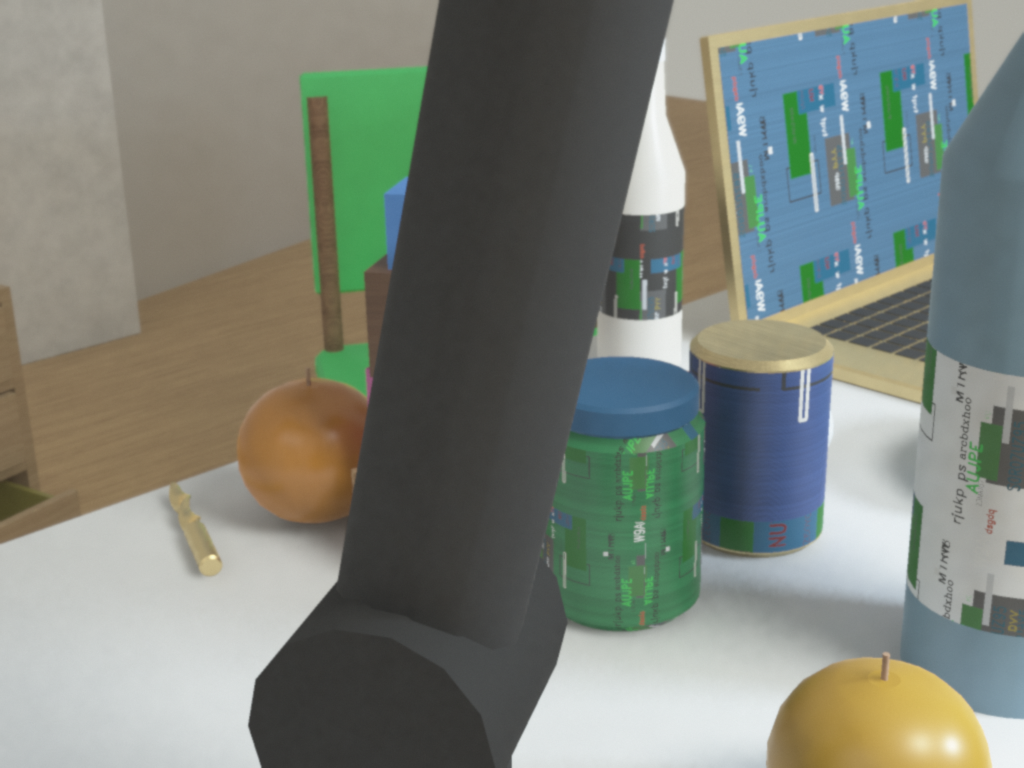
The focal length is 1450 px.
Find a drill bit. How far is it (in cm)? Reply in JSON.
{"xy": [195, 533], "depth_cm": 77.3}
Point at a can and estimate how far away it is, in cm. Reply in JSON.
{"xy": [763, 434], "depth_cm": 73.0}
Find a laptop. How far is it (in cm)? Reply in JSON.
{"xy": [840, 174], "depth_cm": 111.6}
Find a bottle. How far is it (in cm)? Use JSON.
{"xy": [648, 249], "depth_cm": 98.6}
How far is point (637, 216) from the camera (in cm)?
97.8
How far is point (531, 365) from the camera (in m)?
0.38
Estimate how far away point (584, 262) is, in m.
0.37
